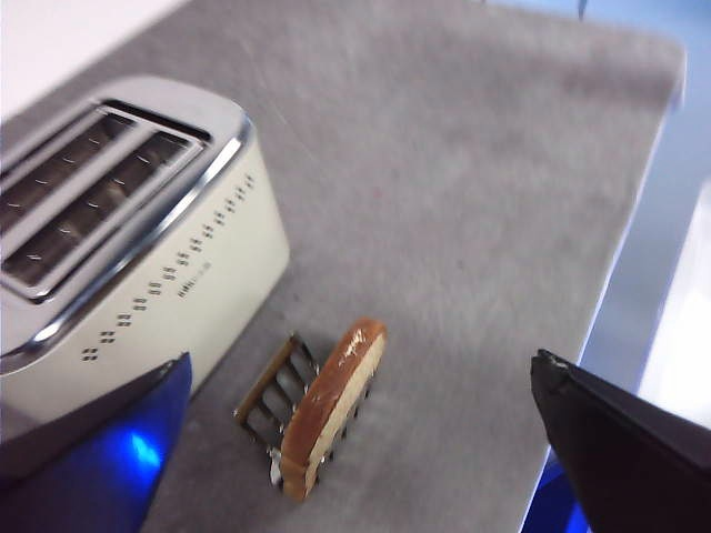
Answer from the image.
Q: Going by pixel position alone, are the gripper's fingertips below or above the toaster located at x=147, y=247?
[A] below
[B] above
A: [A]
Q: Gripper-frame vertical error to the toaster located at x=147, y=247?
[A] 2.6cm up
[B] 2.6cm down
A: [B]
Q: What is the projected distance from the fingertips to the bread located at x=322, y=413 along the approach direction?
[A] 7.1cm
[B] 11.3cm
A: [B]
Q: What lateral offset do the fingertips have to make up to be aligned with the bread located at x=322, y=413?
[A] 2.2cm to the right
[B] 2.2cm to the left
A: [B]
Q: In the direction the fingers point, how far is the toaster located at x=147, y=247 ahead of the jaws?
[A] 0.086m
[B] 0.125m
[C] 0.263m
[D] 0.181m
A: [D]
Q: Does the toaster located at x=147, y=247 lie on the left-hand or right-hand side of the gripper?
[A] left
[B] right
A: [A]
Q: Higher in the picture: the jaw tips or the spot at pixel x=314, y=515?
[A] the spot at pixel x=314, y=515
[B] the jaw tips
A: [B]
